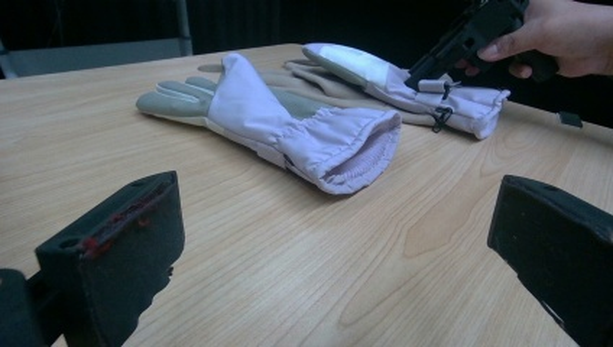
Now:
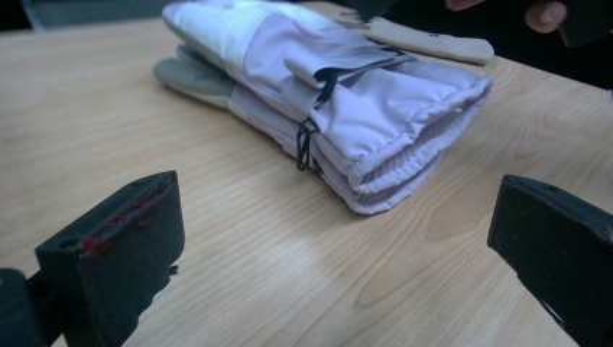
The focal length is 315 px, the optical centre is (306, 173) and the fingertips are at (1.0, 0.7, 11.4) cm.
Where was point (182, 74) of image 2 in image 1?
[163, 103]
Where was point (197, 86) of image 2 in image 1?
[177, 110]
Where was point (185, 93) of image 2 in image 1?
[166, 121]
